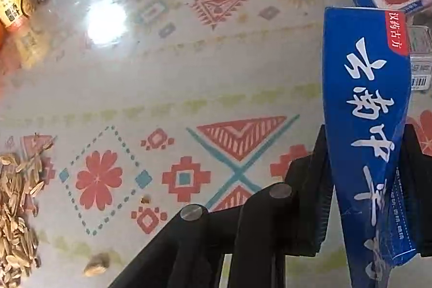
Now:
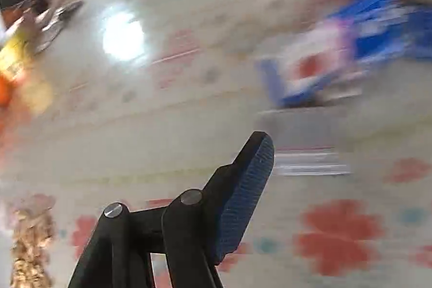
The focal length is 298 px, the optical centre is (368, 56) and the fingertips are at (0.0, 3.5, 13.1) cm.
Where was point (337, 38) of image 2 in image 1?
out of view
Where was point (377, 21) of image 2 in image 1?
out of view
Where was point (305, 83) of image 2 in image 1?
[395, 9]
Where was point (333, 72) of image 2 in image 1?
[419, 2]
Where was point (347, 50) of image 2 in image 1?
out of view
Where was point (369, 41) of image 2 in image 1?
out of view
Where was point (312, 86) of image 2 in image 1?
[402, 11]
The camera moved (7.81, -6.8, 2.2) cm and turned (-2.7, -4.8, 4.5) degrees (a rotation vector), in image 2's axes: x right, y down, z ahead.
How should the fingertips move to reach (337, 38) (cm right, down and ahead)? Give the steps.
In image 1: out of view, so can't triangulate
Depth ≈ 21.1 cm
Right of the camera = (x - centre x) * depth / focal length = (337 - 368) * 21.1 / 298 = -2.2 cm
Down from the camera = (y - centre y) * depth / focal length = (38 - 56) * 21.1 / 298 = -1.3 cm
Offset = (right, down, depth) - fingertips = (-2.2, -1.3, 21.1) - (0.0, 3.5, 13.1) = (-2.2, -4.8, 8.0) cm
Would the fingertips close on that exact spot? no
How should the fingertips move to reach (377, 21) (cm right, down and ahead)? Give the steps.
In image 1: out of view, so can't triangulate
Depth ≈ 21.3 cm
Right of the camera = (x - centre x) * depth / focal length = (377 - 368) * 21.3 / 298 = 0.6 cm
Down from the camera = (y - centre y) * depth / focal length = (21 - 56) * 21.3 / 298 = -2.5 cm
Offset = (right, down, depth) - fingertips = (0.6, -2.5, 21.3) - (0.0, 3.5, 13.1) = (0.6, -6.0, 8.2) cm
Would the fingertips close on that exact spot? no
